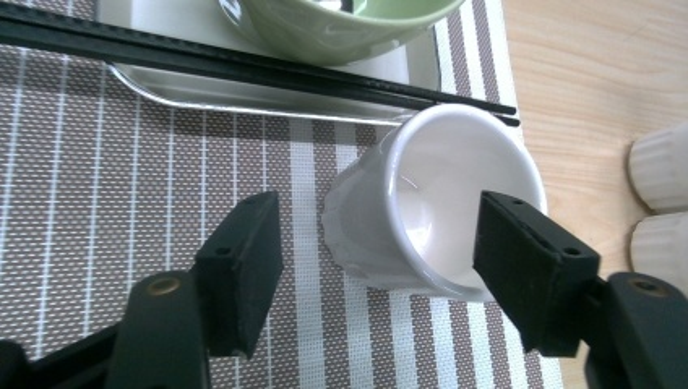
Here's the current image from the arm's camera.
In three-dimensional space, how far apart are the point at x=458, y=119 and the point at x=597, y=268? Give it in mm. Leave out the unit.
62
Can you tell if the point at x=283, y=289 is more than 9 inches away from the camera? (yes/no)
No.
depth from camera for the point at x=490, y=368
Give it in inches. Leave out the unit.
7.2
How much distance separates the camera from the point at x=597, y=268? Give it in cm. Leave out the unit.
6.8
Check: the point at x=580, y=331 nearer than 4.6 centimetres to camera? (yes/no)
No.
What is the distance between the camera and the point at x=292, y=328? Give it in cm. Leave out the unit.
15.0
